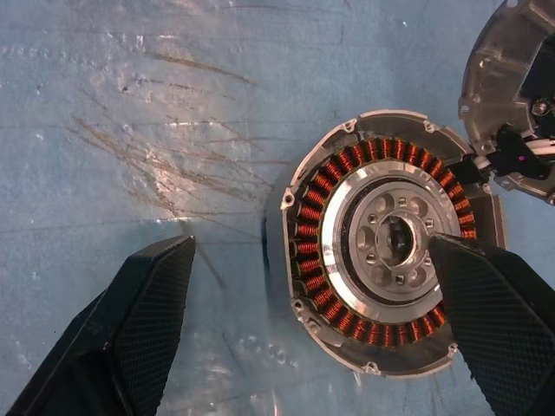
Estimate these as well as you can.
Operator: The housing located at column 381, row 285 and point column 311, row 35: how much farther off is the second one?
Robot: Point column 311, row 35 is 0.032 m farther back.
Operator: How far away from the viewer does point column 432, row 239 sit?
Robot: I'd say 0.101 m.
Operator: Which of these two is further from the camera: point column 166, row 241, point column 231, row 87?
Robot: Point column 231, row 87, I'd say.
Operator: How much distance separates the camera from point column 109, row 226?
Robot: Looks like 0.118 m.
